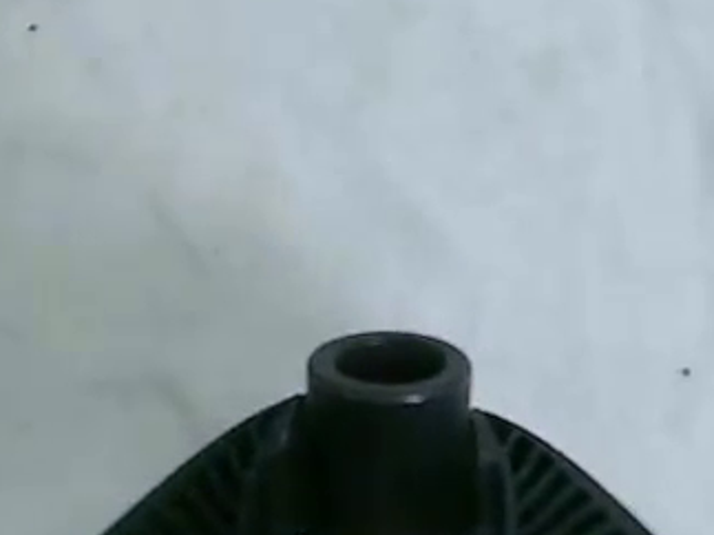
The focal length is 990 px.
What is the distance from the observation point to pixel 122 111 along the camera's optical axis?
148mm

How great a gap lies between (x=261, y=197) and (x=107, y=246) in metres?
0.023

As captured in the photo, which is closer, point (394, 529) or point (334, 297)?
point (394, 529)

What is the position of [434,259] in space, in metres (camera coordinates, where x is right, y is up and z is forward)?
(0.011, 0.001, 0.146)

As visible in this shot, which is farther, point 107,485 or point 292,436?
point 107,485

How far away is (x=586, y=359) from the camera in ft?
0.477

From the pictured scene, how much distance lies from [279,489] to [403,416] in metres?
0.017

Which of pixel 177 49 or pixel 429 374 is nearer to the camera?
pixel 429 374

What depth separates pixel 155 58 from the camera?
14.7cm

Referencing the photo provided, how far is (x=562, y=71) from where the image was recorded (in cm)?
14.4

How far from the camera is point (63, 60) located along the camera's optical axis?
0.485 feet

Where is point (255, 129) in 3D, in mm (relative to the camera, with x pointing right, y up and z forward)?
(-15, 20, 147)

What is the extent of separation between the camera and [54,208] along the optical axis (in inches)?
5.85

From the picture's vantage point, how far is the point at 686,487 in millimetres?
145

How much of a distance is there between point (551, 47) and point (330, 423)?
65mm

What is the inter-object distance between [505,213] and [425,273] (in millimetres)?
15

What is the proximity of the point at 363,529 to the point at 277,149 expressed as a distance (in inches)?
2.28

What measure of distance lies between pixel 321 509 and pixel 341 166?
51mm

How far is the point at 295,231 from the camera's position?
0.482 ft

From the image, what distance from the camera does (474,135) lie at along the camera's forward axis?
14.5 centimetres

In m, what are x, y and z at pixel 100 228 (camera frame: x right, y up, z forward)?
(-0.037, 0.005, 0.148)
